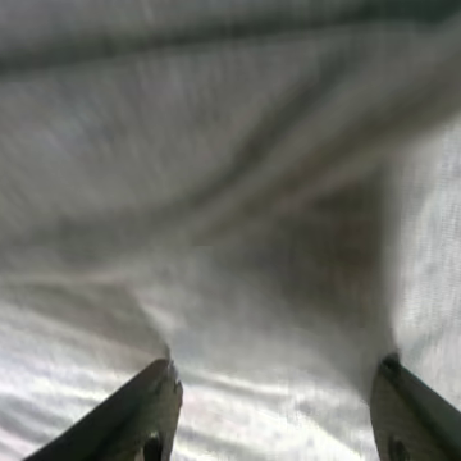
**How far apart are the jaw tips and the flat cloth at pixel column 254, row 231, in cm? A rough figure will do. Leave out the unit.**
4

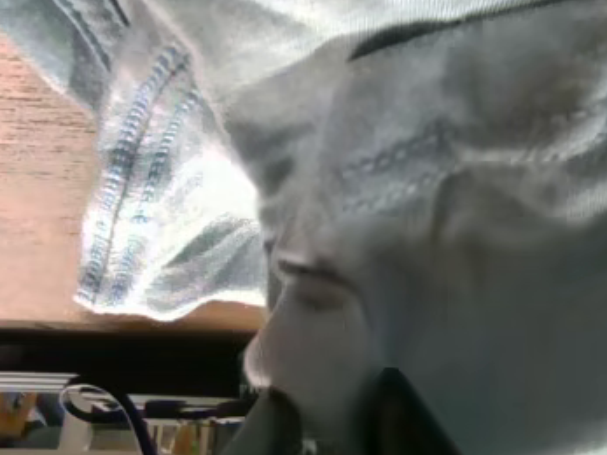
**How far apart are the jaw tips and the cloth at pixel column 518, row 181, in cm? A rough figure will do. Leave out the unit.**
6

